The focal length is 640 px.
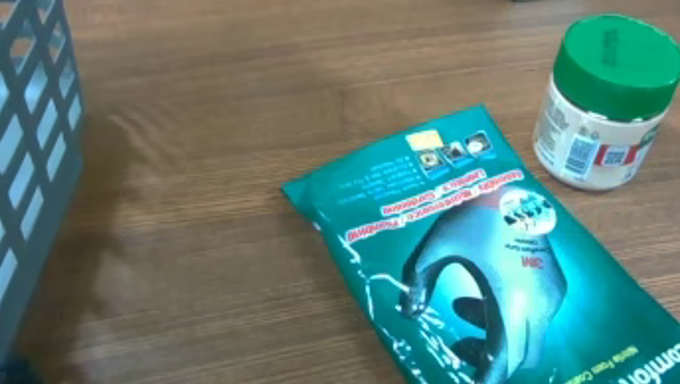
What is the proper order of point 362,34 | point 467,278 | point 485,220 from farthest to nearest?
point 362,34, point 485,220, point 467,278

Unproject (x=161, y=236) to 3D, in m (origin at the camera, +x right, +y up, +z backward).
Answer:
(-0.097, -0.024, -0.357)

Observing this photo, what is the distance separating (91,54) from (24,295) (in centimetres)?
21.8

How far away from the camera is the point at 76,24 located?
0.49 meters

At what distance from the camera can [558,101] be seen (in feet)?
1.15

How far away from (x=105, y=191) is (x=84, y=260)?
48mm

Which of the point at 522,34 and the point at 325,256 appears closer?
the point at 325,256

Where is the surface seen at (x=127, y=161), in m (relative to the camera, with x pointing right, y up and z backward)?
(-0.128, 0.019, -0.395)

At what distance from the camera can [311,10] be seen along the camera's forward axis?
0.50 m

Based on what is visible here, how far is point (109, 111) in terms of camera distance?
1.393ft

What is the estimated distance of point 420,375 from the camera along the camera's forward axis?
28.9 centimetres

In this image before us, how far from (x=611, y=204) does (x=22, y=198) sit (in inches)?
12.22

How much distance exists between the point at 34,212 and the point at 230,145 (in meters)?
0.13

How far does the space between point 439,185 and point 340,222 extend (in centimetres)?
6.2

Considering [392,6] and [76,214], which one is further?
[392,6]

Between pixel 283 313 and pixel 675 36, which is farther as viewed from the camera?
pixel 675 36

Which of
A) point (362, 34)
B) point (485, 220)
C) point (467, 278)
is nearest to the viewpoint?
point (467, 278)

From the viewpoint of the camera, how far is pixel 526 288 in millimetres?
315

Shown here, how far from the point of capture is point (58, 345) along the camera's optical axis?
0.32 metres

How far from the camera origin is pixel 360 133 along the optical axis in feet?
1.35

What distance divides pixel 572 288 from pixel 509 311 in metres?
0.04

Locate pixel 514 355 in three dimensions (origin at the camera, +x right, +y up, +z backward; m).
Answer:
(0.080, -0.074, -0.292)

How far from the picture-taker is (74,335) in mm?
319
